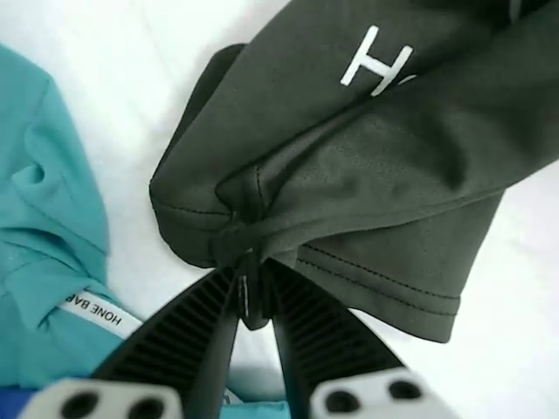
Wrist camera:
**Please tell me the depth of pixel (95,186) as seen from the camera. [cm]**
14.9 cm

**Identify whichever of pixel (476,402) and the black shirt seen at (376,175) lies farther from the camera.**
Pixel (476,402)

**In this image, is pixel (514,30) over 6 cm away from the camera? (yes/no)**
Yes

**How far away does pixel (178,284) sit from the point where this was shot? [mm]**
165 mm

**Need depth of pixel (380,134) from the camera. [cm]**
12.9 cm

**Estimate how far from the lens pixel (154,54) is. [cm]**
13.7 cm

